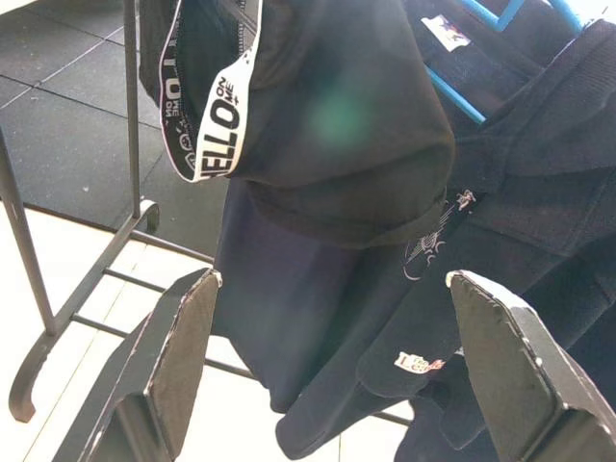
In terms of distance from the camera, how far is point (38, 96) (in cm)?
124.5

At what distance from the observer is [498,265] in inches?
9.42

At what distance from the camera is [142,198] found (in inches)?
42.37

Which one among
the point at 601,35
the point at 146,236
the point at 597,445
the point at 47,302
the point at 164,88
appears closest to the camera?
the point at 597,445

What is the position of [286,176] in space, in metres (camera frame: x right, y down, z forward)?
(-0.015, -0.033, 0.246)

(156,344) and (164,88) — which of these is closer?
(156,344)

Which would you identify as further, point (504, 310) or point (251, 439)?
point (251, 439)

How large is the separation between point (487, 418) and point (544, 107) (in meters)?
0.173

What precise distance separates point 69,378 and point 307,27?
795mm

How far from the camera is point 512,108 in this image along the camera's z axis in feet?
0.711

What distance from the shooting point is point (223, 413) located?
0.771 metres

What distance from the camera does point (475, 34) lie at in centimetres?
24.8

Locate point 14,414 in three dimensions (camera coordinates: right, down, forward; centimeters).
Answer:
(-49.5, 31.0, 65.0)

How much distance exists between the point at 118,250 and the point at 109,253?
2.0cm

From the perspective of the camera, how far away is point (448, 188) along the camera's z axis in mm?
253

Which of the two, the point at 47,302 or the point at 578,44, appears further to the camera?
the point at 47,302

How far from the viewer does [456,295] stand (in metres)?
0.111

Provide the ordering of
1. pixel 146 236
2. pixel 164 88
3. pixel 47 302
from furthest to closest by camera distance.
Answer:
pixel 146 236
pixel 47 302
pixel 164 88

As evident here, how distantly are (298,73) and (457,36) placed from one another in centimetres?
11.6

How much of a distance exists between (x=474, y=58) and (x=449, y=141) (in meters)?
0.079

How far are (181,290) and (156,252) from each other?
0.948m

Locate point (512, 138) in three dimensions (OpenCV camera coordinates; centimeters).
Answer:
(11.3, -5.1, 21.7)

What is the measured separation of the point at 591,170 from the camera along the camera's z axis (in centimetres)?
19.9
